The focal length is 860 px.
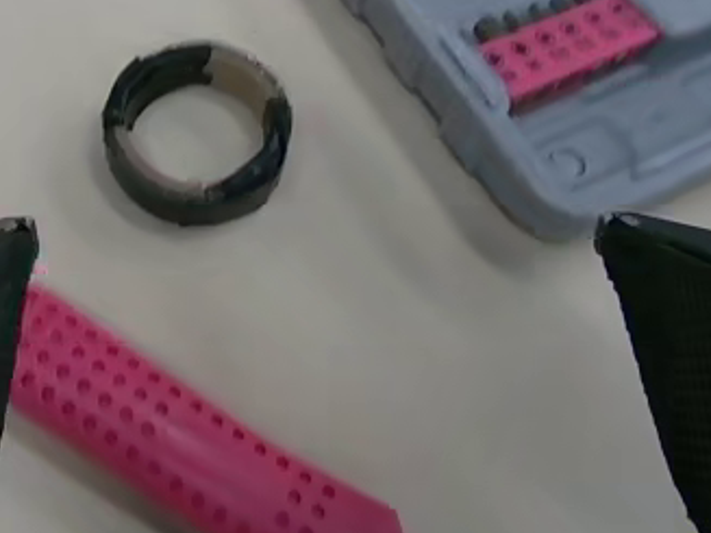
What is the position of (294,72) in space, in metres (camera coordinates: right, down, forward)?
(-0.015, -0.048, 0.209)

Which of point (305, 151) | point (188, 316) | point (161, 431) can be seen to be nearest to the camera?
point (161, 431)

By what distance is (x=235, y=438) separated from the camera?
0.514 ft

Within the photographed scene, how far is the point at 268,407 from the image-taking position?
0.567 ft

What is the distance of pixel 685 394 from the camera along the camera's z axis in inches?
3.55

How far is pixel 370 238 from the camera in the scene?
0.193m

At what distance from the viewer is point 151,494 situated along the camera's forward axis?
0.501 ft

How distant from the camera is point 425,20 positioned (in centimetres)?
19.8

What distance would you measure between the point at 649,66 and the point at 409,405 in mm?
110

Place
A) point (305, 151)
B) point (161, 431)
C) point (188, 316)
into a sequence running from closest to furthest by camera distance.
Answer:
point (161, 431)
point (188, 316)
point (305, 151)

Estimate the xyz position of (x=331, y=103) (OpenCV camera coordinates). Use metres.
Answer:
(-0.006, -0.040, 0.207)

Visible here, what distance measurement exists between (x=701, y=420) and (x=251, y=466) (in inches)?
3.41

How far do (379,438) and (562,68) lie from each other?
9.5 centimetres

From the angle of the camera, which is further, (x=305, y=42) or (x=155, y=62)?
(x=305, y=42)

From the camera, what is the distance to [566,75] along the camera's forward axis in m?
0.201

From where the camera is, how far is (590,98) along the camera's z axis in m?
0.213

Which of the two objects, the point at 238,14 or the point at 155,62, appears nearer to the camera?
the point at 155,62

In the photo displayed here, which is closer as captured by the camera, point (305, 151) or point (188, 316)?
point (188, 316)

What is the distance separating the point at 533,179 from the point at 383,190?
0.034m

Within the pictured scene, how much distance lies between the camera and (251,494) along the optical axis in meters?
0.152

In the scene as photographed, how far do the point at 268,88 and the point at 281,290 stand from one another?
1.85 inches

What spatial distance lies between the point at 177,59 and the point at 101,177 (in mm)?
33

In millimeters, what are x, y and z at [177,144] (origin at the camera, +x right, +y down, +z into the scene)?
(-42, -28, 195)
